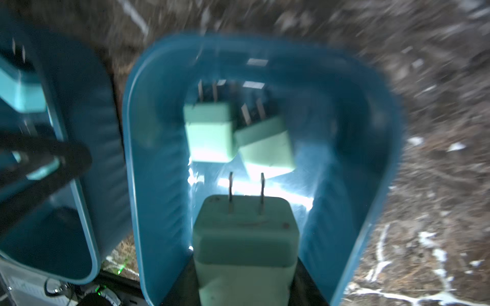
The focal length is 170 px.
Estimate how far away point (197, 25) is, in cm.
14.8
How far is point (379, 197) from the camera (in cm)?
9.5
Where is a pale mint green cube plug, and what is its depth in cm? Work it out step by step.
Location: (208, 117)
Edges: (186, 133), (233, 131)
Span in the image = √((233 - 186)² + (133 - 131)²) = 47 px
Physical span ≈ 4.2 cm
Depth = focal length × physical span / span in the image = 170 × 4.2 / 47 = 15.2 cm
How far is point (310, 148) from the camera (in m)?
0.159
